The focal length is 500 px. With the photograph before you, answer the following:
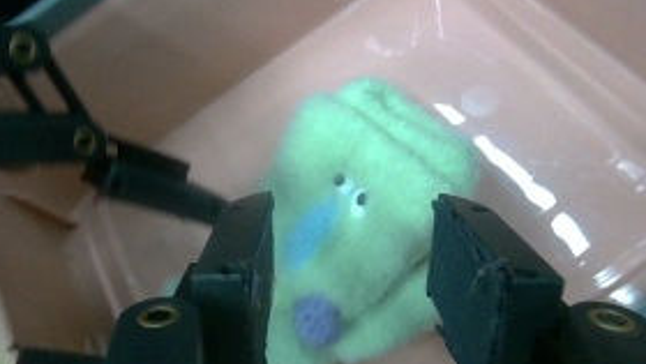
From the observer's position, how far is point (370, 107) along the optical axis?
17.3 cm

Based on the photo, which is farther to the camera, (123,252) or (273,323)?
(123,252)

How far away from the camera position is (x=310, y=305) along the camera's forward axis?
6.10 inches

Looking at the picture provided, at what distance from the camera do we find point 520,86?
217 mm

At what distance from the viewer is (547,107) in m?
0.211

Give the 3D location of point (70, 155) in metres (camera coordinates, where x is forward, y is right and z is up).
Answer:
(0.111, -0.057, 0.006)

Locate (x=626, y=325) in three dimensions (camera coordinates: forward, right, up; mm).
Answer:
(67, 41, -19)

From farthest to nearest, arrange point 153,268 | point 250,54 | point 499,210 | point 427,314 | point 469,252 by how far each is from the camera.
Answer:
point 250,54, point 153,268, point 499,210, point 427,314, point 469,252

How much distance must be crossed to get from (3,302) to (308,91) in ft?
0.512

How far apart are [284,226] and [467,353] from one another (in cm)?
9.3

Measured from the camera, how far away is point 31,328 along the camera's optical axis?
0.184 metres

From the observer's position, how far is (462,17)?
238 mm

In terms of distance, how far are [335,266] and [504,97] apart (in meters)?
0.112

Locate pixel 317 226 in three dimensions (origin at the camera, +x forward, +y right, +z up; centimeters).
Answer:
(16.6, -0.2, -1.5)

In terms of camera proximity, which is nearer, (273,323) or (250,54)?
(273,323)

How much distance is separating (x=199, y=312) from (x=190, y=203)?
63 mm

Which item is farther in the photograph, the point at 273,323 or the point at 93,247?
the point at 93,247

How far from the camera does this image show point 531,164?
0.203 m

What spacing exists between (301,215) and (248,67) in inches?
4.29

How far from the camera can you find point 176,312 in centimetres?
6.9

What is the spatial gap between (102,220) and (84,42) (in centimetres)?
8.6

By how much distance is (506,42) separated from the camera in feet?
0.747

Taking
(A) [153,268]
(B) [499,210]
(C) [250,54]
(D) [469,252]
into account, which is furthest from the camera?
(C) [250,54]
